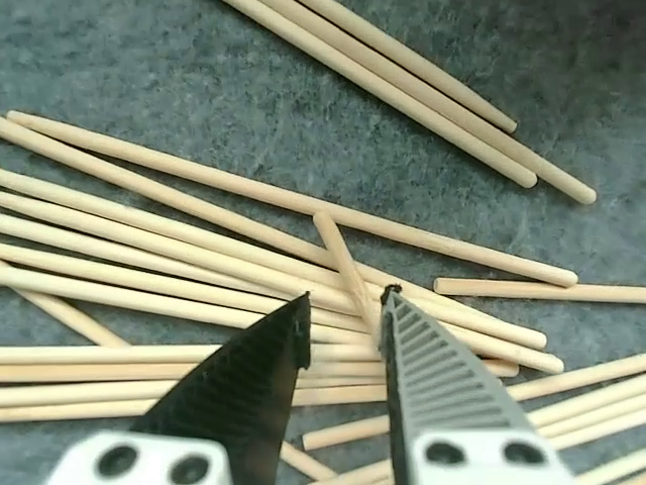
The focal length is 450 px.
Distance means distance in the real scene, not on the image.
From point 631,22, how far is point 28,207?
206 millimetres

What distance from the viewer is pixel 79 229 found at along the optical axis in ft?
0.468

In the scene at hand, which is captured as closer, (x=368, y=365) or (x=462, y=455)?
(x=462, y=455)

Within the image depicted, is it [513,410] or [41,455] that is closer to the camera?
[513,410]

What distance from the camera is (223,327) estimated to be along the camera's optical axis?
0.154 metres

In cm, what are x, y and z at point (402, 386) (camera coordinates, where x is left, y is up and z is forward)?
(-1.6, -3.0, 9.4)

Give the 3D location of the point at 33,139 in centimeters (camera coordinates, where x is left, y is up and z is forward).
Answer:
(8.8, 3.1, 14.0)

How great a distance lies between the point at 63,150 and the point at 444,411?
0.131m

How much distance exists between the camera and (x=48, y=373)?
0.143 meters

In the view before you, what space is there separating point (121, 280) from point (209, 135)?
0.054 metres

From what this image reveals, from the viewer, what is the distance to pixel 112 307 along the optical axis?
0.496 feet

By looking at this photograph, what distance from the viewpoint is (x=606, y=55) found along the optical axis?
156 millimetres

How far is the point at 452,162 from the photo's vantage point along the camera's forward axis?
155 millimetres

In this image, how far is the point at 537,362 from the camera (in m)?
0.159

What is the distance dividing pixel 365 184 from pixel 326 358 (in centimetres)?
5.9

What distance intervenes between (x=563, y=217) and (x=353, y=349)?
0.086m

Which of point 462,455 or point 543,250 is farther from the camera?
point 543,250

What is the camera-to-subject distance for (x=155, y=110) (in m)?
0.146

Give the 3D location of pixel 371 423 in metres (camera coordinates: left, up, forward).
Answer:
(-0.017, -0.063, 0.159)

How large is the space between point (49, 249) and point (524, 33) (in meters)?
0.171

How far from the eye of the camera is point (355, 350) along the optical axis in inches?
5.91
